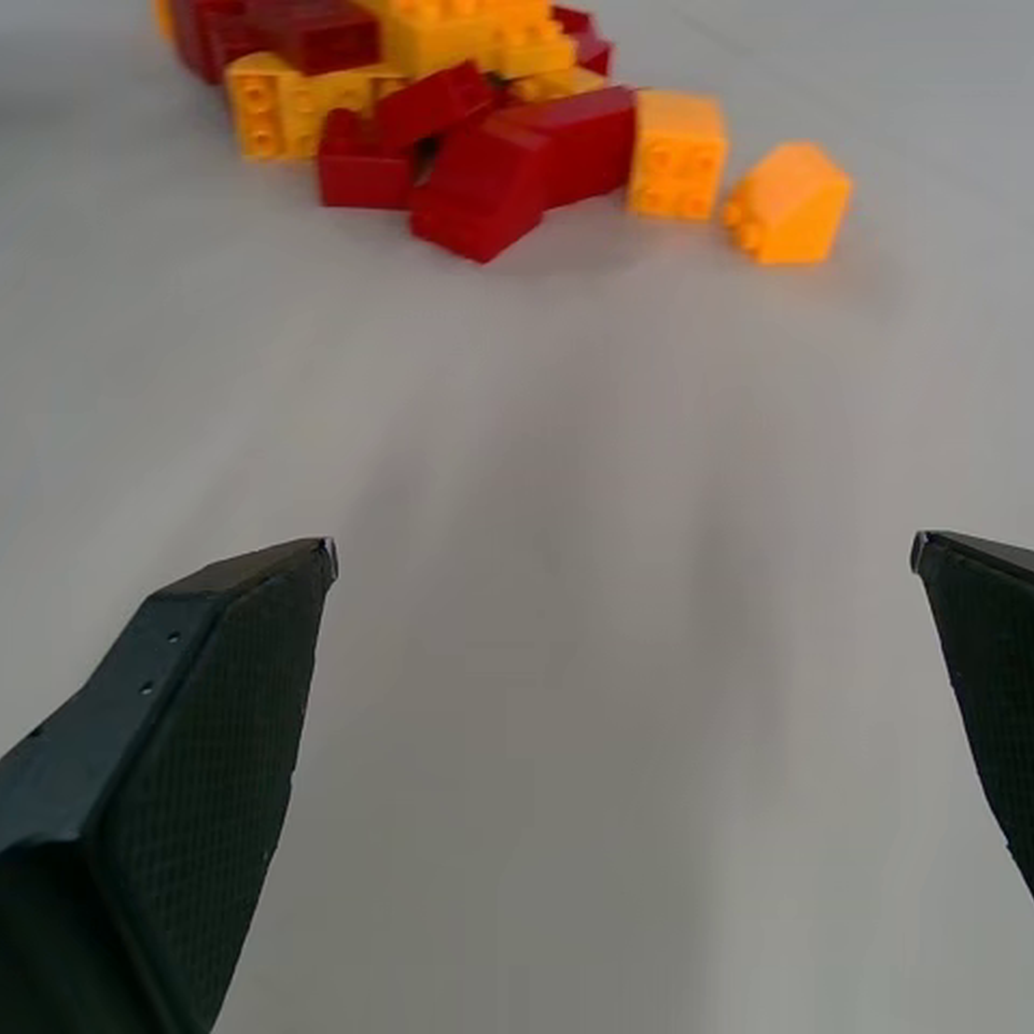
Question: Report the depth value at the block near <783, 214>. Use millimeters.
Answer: 274 millimeters from the camera.

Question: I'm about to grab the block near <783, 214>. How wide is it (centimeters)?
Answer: About 3.8 centimeters, judging by the image.

